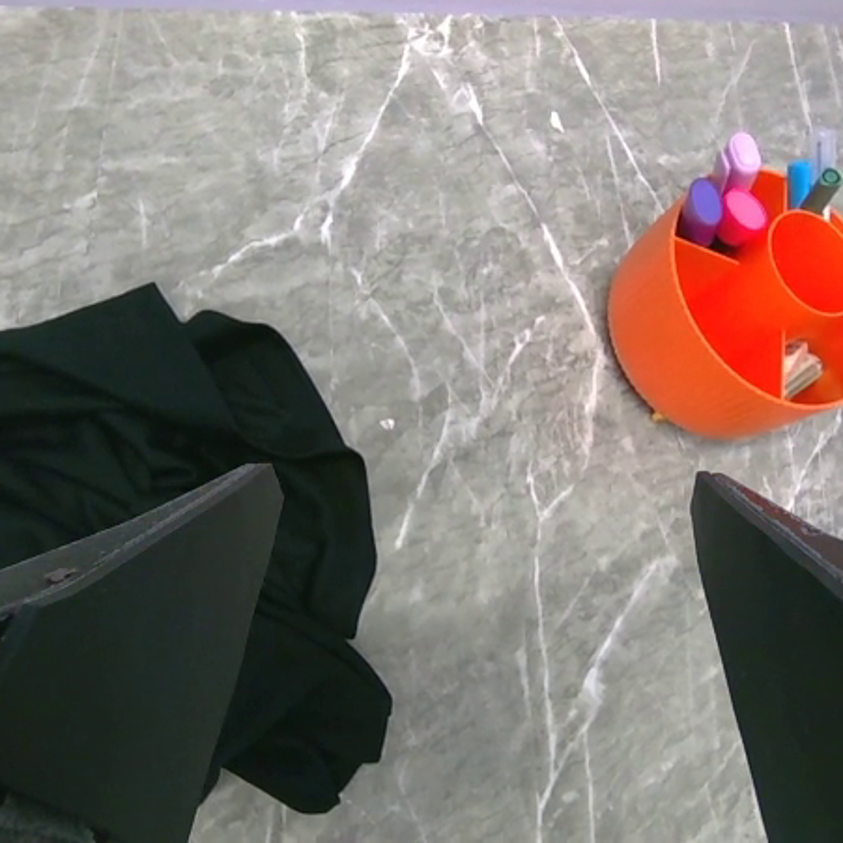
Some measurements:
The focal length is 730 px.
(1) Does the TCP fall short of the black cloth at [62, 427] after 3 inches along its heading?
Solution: Yep
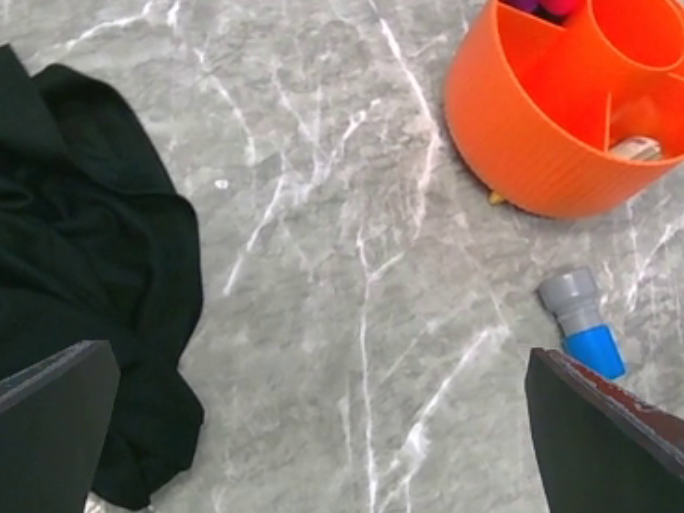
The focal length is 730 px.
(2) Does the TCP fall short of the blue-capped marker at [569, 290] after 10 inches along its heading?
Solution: Nope
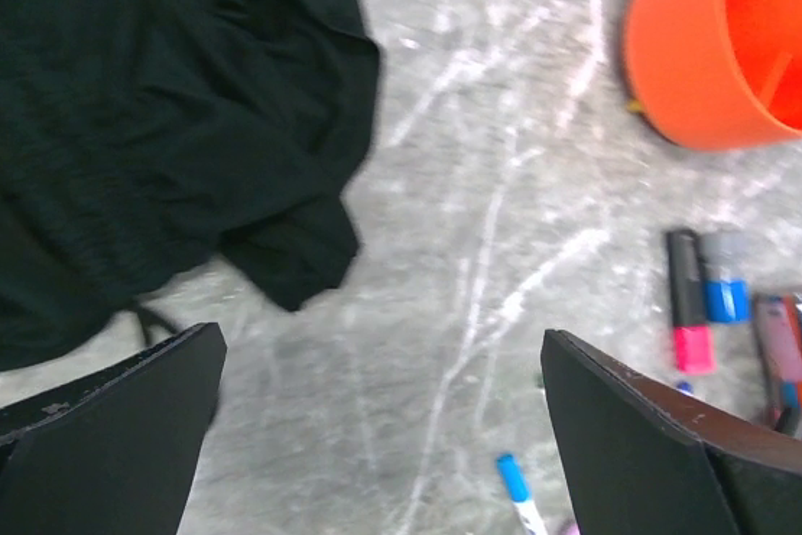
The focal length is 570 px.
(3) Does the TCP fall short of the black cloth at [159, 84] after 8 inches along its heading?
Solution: Nope
